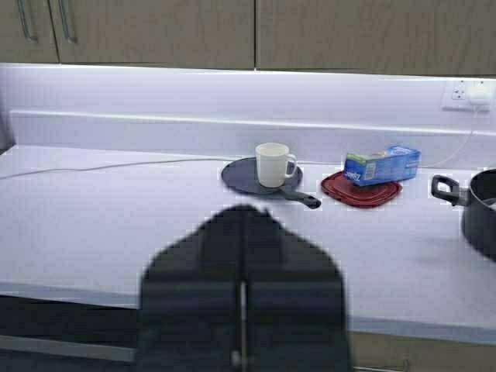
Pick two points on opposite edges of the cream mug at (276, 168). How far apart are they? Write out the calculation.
Physical size: about 9.9 cm
Edges: (275, 143), (278, 186)
Size in pixels = sqrt((278 - 275)^2 + (186 - 143)^2) = 43 px
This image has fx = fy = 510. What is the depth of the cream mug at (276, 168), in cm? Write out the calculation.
Depth = focal length * physical size / size in pixels = 510 * 9.9 / 43 = 117.4 cm
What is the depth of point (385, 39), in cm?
82.8
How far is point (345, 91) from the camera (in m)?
1.182
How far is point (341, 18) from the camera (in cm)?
81.6
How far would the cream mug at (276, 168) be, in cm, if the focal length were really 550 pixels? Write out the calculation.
Depth = focal length * physical size / size in pixels = 550 * 9.9 / 43 = 126.6 cm
